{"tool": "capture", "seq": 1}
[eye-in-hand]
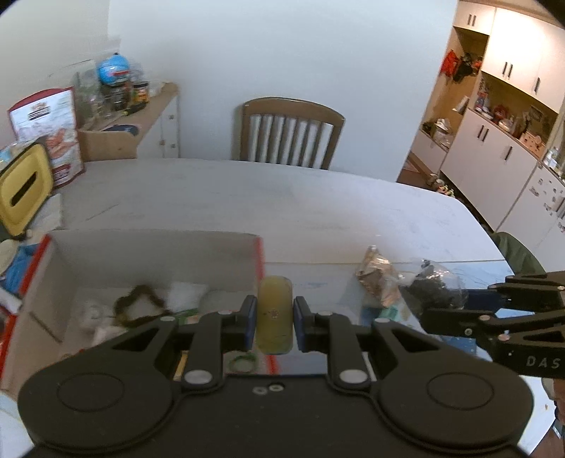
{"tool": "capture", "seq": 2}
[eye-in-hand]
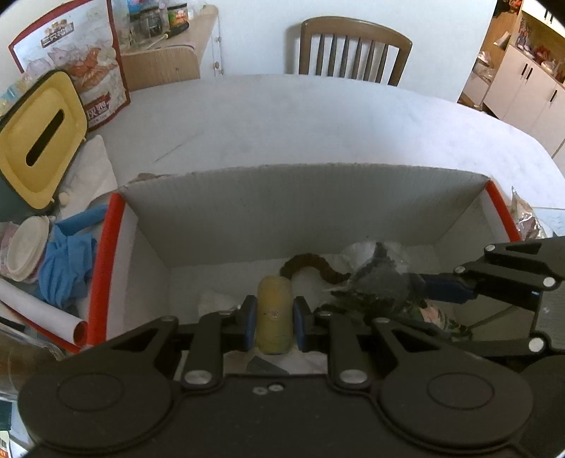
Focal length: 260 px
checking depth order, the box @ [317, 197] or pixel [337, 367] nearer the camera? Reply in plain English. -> It's pixel [337, 367].
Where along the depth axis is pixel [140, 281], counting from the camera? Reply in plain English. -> About 0.156 m from the camera.
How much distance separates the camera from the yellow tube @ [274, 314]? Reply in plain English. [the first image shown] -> I'd say 0.143 m.
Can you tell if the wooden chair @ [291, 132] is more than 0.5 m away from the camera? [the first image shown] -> Yes
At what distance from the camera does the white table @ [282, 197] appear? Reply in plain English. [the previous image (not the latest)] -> Estimated at 0.537 m.
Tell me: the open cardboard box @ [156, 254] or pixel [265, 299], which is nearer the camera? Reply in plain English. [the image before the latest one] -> Pixel [265, 299], by the look of it.
